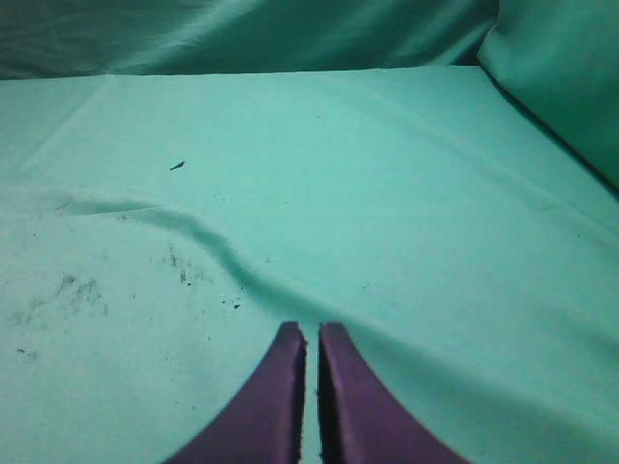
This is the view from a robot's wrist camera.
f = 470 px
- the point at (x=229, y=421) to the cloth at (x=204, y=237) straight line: 31 cm.
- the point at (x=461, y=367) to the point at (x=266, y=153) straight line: 29 cm.
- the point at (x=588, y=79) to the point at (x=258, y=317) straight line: 35 cm.
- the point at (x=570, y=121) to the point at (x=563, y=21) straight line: 10 cm.
